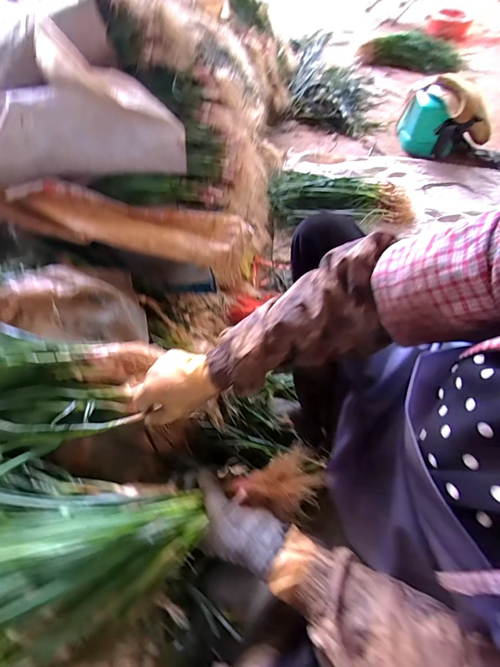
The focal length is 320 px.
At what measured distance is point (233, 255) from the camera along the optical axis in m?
0.637

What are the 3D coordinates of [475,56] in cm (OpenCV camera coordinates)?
(99.7, -122.3, 142.0)

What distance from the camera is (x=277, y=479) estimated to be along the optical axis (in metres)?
0.416

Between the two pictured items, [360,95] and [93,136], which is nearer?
[93,136]

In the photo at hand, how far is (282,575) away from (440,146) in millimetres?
1401

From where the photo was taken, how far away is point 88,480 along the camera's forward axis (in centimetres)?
48.1

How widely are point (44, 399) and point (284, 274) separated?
0.730 metres

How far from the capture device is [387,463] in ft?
1.453

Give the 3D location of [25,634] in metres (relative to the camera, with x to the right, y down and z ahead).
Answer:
(-0.234, 0.313, 0.335)

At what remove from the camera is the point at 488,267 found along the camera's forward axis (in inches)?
9.69

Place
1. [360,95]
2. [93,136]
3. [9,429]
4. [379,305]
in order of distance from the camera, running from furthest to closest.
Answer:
[360,95]
[93,136]
[9,429]
[379,305]

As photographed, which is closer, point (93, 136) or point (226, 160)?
point (93, 136)

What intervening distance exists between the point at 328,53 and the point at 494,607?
194.5cm

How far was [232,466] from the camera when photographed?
0.583 metres

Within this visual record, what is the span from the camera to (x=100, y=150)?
64.6 centimetres

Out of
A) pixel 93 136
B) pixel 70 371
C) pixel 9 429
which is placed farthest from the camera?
pixel 93 136

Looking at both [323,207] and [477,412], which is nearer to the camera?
[477,412]

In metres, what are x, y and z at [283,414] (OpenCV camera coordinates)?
(0.074, 0.179, 0.713)

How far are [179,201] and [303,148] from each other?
0.814 metres

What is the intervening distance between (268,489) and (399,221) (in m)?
0.997

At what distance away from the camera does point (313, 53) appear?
148.4 cm

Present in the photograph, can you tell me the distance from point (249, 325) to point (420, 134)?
1.134m

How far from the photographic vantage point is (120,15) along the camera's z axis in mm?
586
